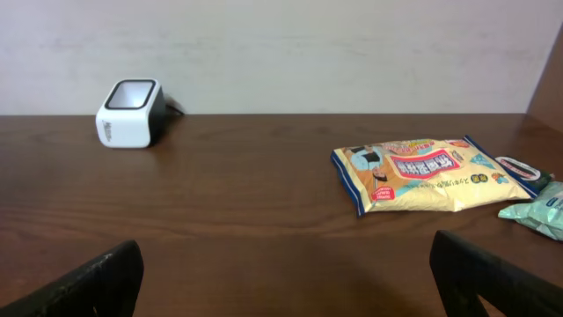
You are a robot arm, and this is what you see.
Camera view: the white barcode scanner left or right of the gripper?
A) left
B) right
A
The pale green packet located at [538, 215] sits on which side of the fingers, left or right?
A) left
B) right
B
To get my fingers lined up with the yellow snack packet located at [425, 174], which way and how far do I move sideways?
A) right 7 inches
B) left 7 inches
A
Would moving the gripper 14 inches in its pointing direction leave it still before the yellow snack packet located at [425, 174]?
A) No
B) Yes
A
In this picture, how far from the camera is the white barcode scanner?
A) 34 inches
B) 18 inches
C) 66 inches
D) 9 inches
B
